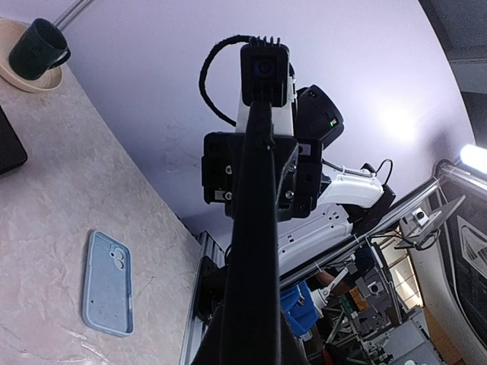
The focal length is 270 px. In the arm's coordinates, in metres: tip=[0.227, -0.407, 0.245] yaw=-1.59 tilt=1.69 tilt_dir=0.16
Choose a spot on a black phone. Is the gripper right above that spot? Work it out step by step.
Black phone: at (12, 152)
Going straight down, the gripper lands: below the image
Gap right in the image ≈ -0.216 m
Gap up in the image ≈ 0.183 m
Image right, in the arm's axes = (cos(yaw), sin(yaw)) = (cos(-1.59), sin(-1.59)) = (-0.019, -1.000)
Image up, in the arm's axes = (-sin(yaw), cos(yaw)) = (1.000, -0.019)
Move = gap right × image right + gap up × image up = -0.216 × (-0.019, -1.000) + 0.183 × (1.000, -0.019) = (0.187, 0.213) m
New position = tip + move = (0.227, -0.407) + (0.187, 0.213) = (0.414, -0.194) m
Length of the move = √(0.187² + 0.213²) = 0.283 m
Lined up (within 0.02 m)? 0.283 ≥ 0.02, so no
